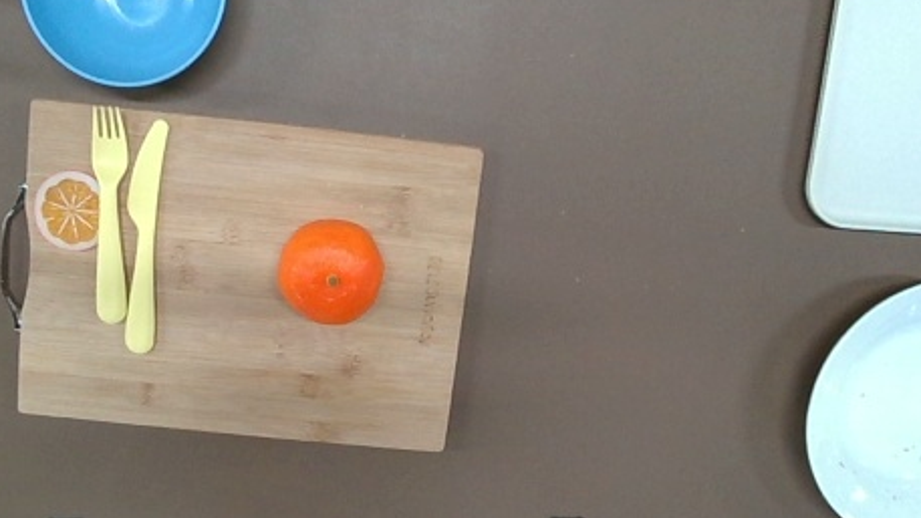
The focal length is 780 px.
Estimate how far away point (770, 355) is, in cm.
62.1
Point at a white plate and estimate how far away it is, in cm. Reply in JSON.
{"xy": [907, 418], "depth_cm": 62.9}
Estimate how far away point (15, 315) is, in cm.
58.7
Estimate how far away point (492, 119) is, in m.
0.582
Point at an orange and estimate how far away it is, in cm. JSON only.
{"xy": [333, 267], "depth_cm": 52.5}
